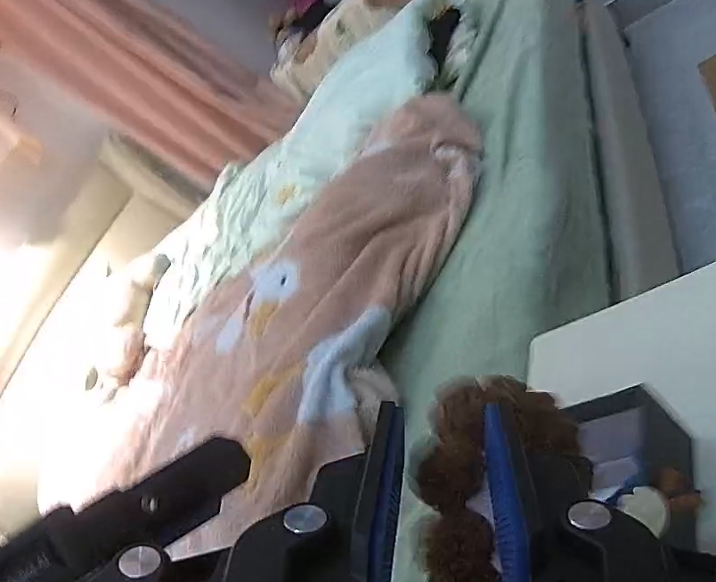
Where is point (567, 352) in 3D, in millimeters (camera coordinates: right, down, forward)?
(128, 39, 319)

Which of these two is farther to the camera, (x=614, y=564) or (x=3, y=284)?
(x=3, y=284)

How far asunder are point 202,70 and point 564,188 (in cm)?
180.0

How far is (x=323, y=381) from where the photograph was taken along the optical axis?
42.9cm

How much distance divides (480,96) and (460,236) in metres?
0.300

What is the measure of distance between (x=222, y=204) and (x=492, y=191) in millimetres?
1009

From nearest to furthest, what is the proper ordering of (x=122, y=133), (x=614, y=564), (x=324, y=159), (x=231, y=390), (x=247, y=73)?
(x=614, y=564)
(x=231, y=390)
(x=324, y=159)
(x=247, y=73)
(x=122, y=133)

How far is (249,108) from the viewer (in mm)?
1997

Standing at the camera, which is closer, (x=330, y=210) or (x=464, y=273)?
(x=464, y=273)

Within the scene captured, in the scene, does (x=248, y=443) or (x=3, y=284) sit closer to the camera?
(x=248, y=443)

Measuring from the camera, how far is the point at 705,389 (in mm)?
224

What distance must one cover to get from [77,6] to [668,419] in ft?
7.605

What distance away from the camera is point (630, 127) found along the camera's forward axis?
0.826 meters

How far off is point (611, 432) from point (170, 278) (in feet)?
4.681

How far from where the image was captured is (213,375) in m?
0.637

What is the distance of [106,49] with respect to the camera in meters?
1.910

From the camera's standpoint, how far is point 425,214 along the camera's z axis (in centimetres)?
57.0

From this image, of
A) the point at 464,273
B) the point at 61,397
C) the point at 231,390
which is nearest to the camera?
the point at 464,273

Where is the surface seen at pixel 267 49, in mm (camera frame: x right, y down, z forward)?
(-414, -1024, 2175)

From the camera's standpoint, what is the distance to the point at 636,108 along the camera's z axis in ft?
3.121

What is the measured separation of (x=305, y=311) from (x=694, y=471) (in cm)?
38.8

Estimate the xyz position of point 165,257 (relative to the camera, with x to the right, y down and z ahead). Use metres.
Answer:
(-0.576, -0.096, 1.559)

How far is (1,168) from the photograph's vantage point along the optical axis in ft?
6.570
